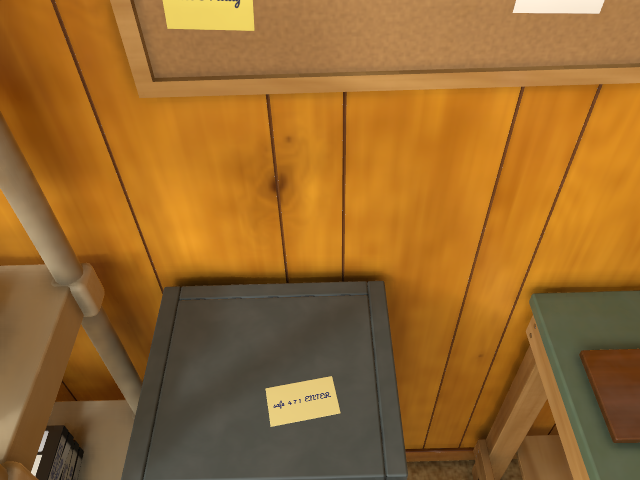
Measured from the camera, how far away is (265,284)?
0.944 meters

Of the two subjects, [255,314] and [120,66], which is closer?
[120,66]

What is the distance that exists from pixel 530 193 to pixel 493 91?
204 millimetres

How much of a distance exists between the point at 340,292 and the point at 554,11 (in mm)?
516

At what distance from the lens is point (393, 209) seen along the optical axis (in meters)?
0.865

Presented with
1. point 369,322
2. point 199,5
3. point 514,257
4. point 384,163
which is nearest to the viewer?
point 199,5

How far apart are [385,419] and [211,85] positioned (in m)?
0.506

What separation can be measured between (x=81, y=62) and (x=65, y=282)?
0.319 metres

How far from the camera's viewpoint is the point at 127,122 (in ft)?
2.427

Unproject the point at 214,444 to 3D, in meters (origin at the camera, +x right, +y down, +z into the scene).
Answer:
(-0.145, 0.280, 0.754)

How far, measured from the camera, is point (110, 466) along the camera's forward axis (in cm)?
106.4

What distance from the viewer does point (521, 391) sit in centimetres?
114.0

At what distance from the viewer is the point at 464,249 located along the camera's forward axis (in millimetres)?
937

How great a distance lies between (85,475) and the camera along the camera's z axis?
3.454ft

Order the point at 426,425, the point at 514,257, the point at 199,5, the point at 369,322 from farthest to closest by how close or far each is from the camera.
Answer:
the point at 426,425
the point at 514,257
the point at 369,322
the point at 199,5

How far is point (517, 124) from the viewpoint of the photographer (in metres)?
0.752

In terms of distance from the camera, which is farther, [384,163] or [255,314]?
[255,314]

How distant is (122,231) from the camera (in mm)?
892

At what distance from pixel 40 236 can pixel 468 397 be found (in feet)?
3.332

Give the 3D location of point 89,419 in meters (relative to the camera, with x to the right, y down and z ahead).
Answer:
(-0.474, 0.369, 1.131)

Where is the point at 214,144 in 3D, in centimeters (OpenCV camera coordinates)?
(-14.7, -13.3, 76.8)

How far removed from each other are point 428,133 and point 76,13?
0.462 m
